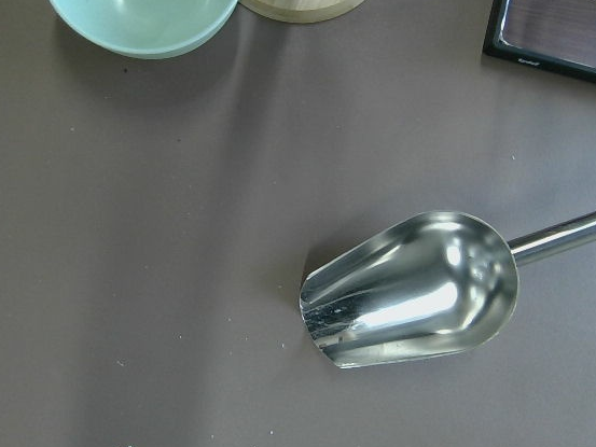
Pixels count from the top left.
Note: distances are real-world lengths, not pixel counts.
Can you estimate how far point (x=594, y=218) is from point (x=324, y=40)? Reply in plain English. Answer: Around 226 millimeters.
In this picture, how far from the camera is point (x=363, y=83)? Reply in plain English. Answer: Point (x=363, y=83) sits about 377 millimeters away.
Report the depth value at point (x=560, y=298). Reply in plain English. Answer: About 385 millimeters from the camera.
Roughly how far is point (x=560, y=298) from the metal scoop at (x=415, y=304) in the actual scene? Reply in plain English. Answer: Somewhere around 121 millimeters.
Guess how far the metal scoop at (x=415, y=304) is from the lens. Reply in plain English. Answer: 354 millimeters, roughly.
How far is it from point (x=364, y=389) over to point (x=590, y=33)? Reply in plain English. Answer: Approximately 322 millimeters.
